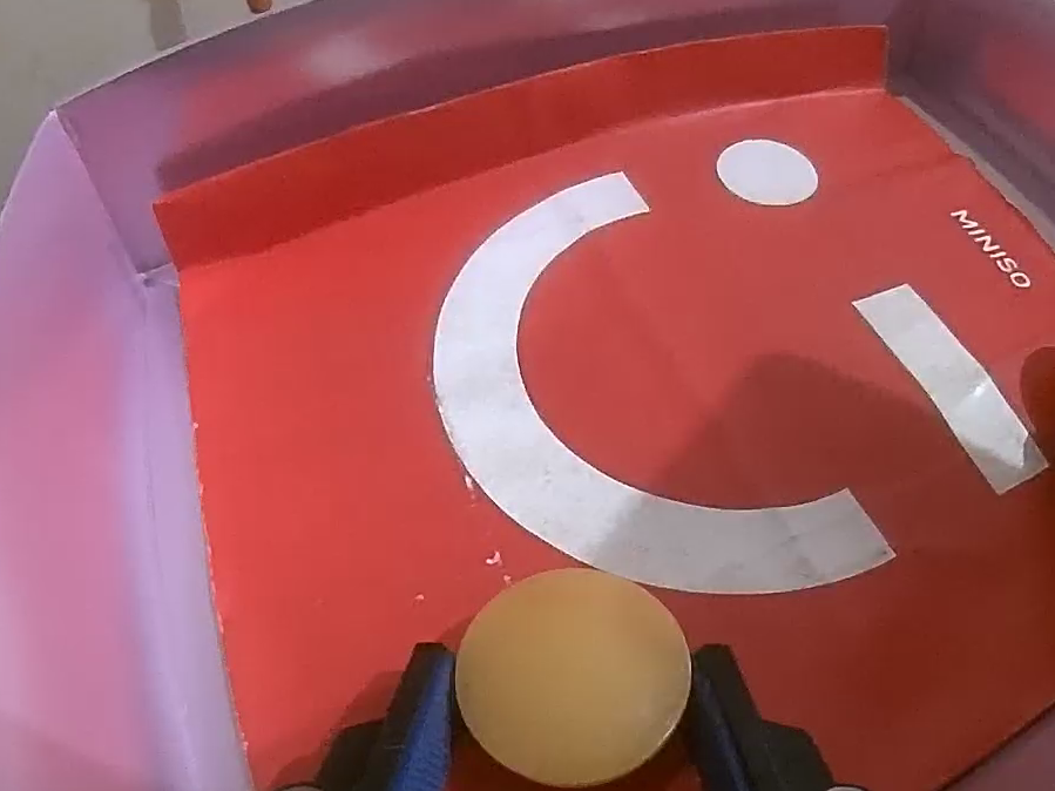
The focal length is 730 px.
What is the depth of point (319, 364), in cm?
17.1
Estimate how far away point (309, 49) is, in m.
0.16
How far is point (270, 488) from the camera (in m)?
0.15
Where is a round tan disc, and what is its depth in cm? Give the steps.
Position in the image: (570, 667)
Opposite edges: (469, 625), (675, 728)
Apparent size = √((675 - 469)² + (728 - 625)²) = 230 px
True size ≈ 3.7 cm
Distance = focal length · true size / apparent size = 730 · 3.7 / 230 = 11.7 cm
